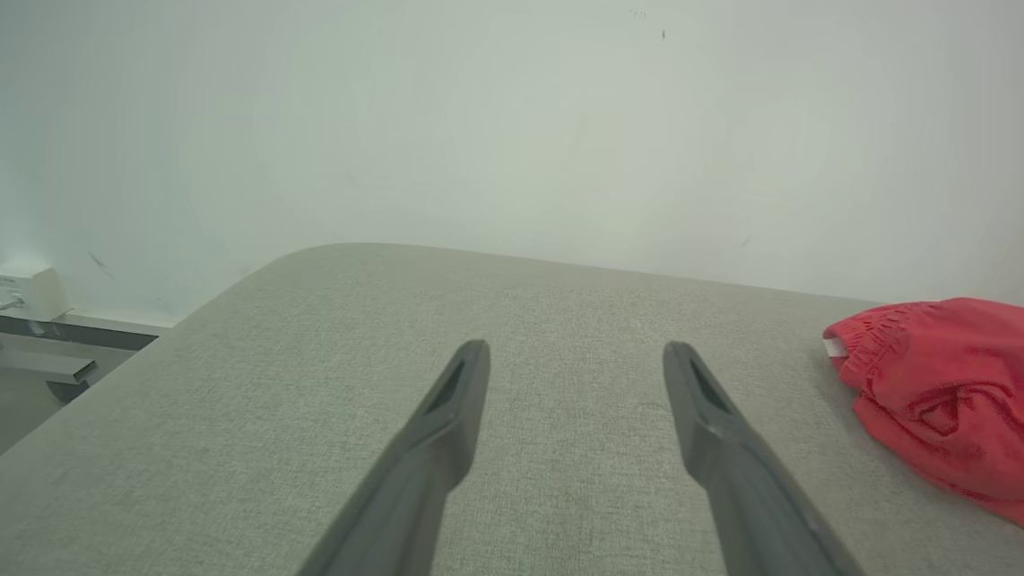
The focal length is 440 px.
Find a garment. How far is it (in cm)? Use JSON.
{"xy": [980, 408], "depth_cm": 21.4}
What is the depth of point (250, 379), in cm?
27.7
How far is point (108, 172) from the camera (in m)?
0.632
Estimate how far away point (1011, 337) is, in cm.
21.8
